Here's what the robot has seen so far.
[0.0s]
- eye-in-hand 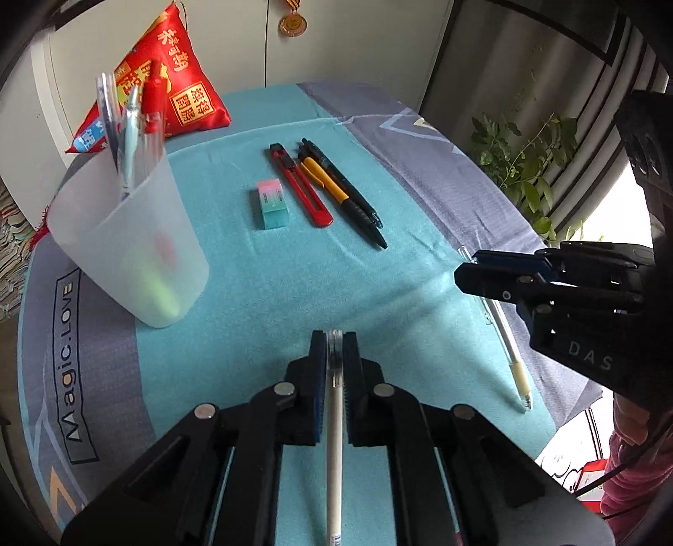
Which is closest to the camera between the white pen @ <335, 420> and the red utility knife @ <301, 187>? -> white pen
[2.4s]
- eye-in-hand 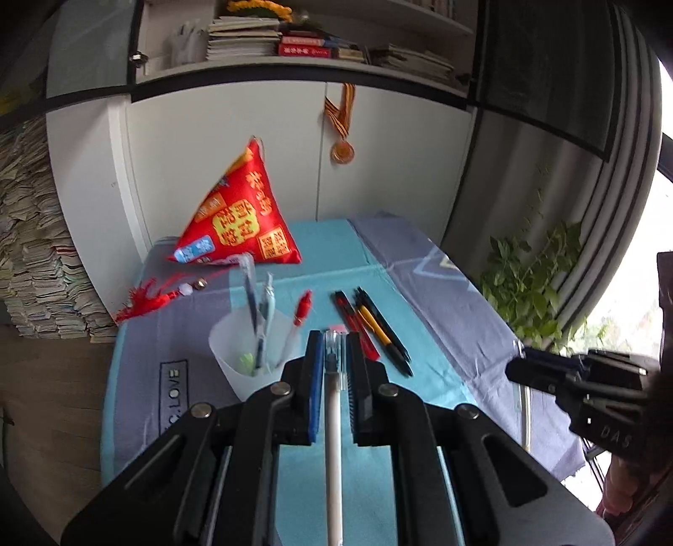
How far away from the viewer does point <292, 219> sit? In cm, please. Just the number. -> 74.1
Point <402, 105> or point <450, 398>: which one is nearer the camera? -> point <450, 398>
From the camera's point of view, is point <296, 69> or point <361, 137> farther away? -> point <361, 137>
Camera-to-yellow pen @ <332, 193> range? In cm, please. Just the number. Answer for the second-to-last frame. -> 21.0
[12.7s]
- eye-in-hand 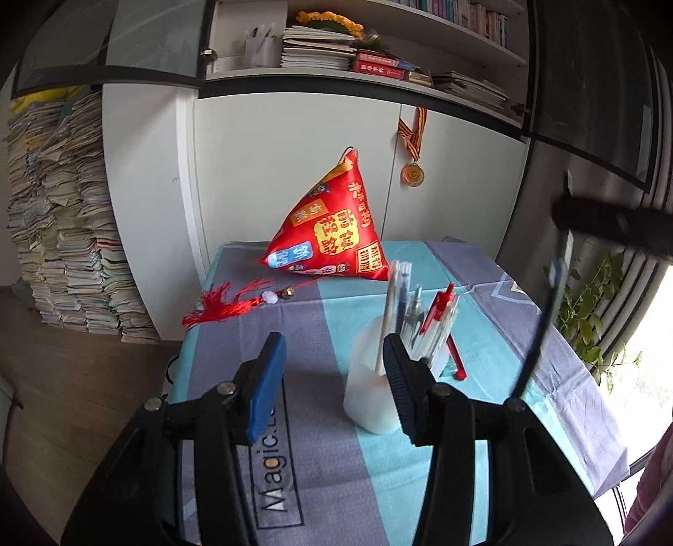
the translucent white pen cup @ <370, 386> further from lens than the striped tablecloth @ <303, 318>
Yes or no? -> no
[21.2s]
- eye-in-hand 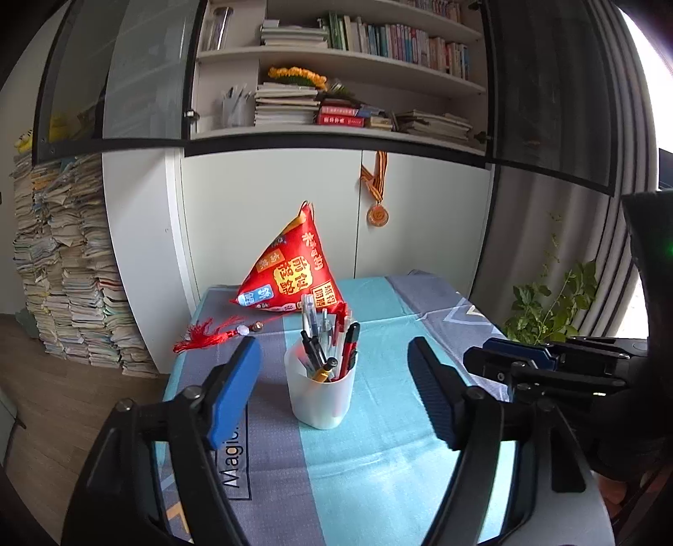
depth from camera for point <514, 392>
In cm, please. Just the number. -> 8.8
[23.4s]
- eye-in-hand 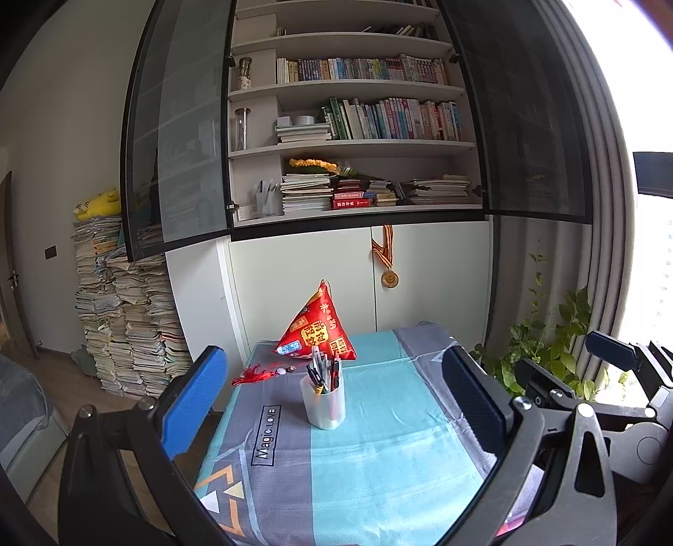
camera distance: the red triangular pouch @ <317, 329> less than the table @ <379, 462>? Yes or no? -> no
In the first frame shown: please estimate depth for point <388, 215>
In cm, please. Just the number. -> 21.1
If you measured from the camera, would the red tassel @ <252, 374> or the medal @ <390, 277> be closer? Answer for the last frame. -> red tassel
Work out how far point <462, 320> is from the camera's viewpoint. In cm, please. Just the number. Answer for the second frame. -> 35.6
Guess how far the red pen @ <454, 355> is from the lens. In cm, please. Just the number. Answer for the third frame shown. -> 29.0
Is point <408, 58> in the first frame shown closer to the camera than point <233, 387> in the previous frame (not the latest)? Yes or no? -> no
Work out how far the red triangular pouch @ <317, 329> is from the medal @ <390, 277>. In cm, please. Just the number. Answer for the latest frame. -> 42.4
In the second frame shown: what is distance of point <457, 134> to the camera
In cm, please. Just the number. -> 71.2
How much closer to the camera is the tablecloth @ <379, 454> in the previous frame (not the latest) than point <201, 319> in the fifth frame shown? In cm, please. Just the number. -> 63.6
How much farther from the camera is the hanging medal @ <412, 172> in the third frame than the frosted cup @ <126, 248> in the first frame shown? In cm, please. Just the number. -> 56.6
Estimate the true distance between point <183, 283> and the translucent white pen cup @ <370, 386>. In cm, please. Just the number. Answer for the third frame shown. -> 66.7
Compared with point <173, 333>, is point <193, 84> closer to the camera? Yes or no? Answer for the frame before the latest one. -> yes
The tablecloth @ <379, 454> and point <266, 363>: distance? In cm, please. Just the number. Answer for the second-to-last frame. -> 20.7
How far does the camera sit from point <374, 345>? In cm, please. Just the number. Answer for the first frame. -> 15.1
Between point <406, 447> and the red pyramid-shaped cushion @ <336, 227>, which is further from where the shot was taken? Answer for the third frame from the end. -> red pyramid-shaped cushion @ <336, 227>
